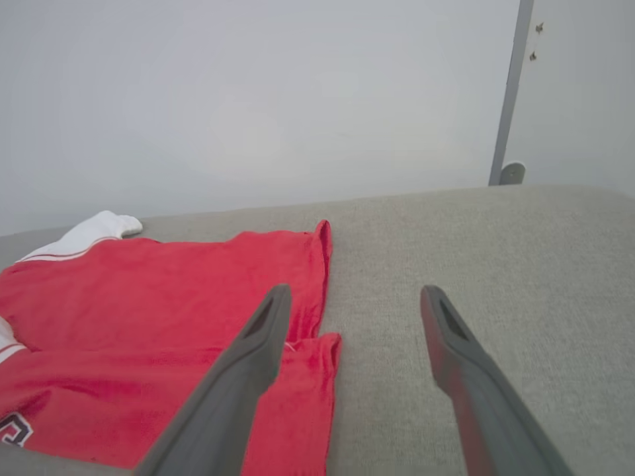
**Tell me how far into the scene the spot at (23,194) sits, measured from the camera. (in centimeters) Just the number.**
70.1

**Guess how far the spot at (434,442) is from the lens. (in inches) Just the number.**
7.8

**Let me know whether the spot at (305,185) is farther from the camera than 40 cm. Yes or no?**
Yes.

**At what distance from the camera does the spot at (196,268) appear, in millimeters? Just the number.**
352

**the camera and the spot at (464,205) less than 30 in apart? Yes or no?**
Yes.

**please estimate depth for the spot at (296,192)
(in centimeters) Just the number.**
61.8

